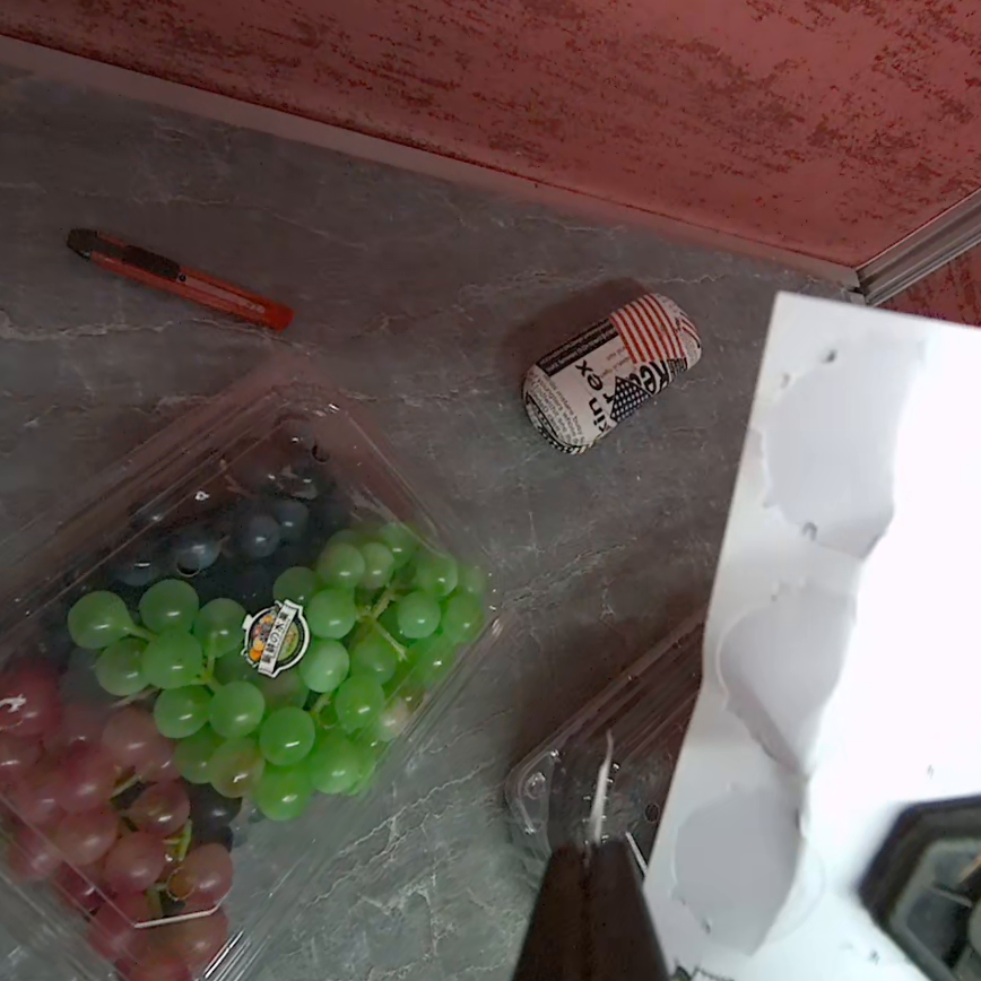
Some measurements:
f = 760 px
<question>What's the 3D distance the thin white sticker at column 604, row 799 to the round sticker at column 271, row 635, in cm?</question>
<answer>Roughly 16.0 centimetres.</answer>
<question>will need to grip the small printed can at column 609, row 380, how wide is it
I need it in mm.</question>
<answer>57 millimetres, roughly.</answer>
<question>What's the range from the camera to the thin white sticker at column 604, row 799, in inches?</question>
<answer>It's about 13.3 inches away.</answer>
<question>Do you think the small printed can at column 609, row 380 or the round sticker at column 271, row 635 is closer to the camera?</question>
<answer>Looks like the round sticker.</answer>
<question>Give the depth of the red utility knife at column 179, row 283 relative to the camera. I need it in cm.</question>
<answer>Estimated at 37.7 centimetres.</answer>
